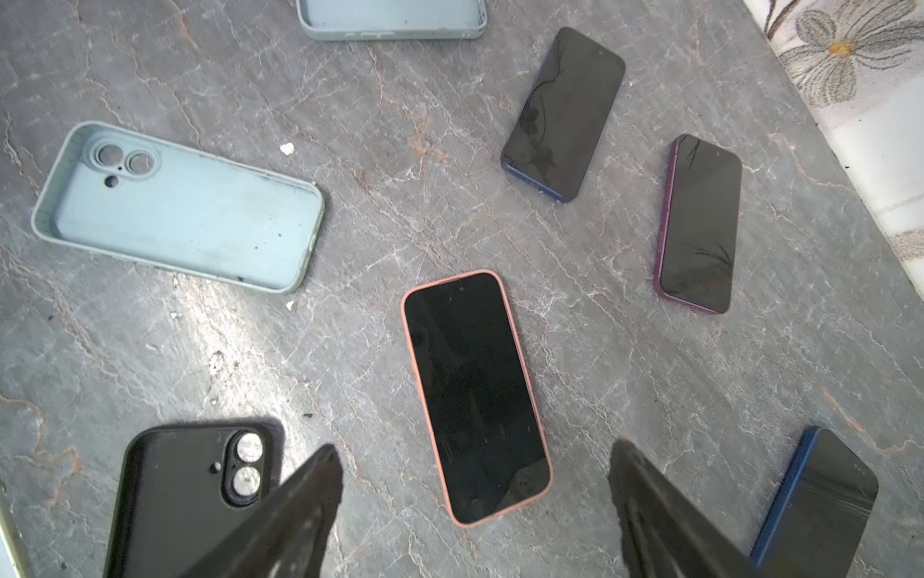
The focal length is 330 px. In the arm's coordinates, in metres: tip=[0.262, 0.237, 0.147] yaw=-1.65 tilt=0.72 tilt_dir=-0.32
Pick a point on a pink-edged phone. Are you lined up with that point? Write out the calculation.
Pink-edged phone: pixel (475, 395)
Going straight down, the gripper lands at: (432, 404)
Gap right in the picture ≈ 0.030 m
Gap up in the picture ≈ 0.004 m
Picture right, in the arm's axes = (cos(yaw), sin(yaw)) = (cos(-1.65), sin(-1.65)) = (-0.079, -0.997)
Picture up, in the arm's axes = (-sin(yaw), cos(yaw)) = (0.997, -0.079)
Move = gap right · picture right + gap up · picture up = 0.030 · (-0.079, -0.997) + 0.004 · (0.997, -0.079) = (0.002, -0.030) m
Target = tip + move = (0.262, 0.237) + (0.002, -0.030) = (0.264, 0.207) m
Distance to move = √(0.002² + (-0.030)²) = 0.030 m
Lined up (within 0.02 m)? 0.030 ≥ 0.02, so no
